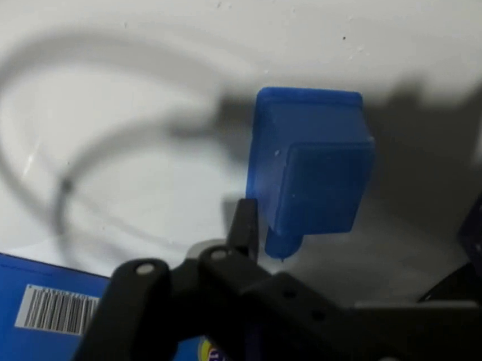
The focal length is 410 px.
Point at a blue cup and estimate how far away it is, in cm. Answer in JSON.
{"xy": [317, 173], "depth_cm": 19.0}
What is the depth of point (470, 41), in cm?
24.1
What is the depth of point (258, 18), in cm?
19.9
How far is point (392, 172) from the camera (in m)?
0.278
